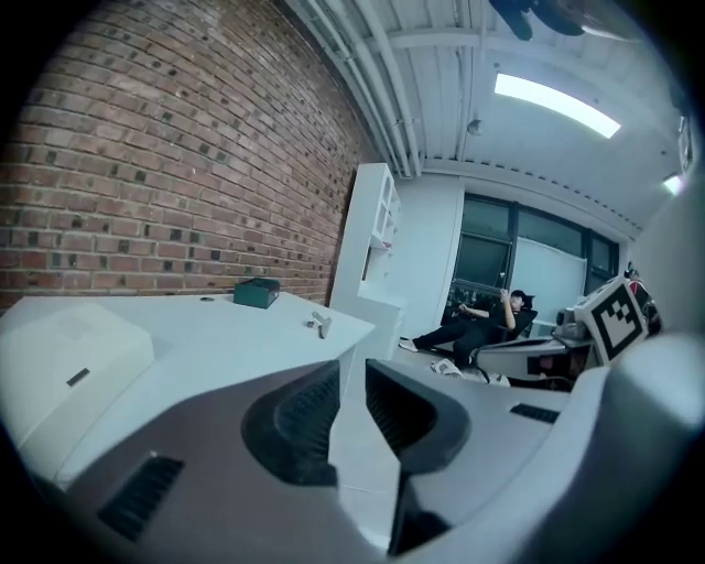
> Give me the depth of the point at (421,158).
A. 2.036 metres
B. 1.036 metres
A. 2.036 metres
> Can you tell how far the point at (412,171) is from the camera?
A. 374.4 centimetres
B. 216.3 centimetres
B. 216.3 centimetres
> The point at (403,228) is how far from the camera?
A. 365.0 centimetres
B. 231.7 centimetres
B. 231.7 centimetres
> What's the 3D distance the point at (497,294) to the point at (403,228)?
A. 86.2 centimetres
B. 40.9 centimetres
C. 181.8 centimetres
C. 181.8 centimetres
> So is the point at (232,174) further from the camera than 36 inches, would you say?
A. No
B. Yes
A. No
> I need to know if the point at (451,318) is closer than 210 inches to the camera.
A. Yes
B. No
A. Yes
